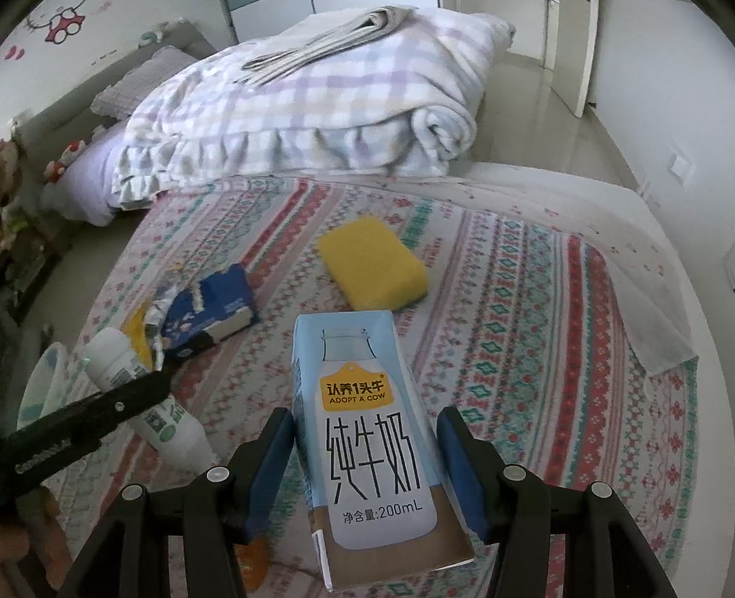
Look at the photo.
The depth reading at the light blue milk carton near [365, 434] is 9.5cm.
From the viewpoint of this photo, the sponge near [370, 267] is 23.2cm away.
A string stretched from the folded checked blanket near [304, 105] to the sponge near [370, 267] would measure 20.4cm.
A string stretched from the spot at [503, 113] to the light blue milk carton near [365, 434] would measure 184.6cm.
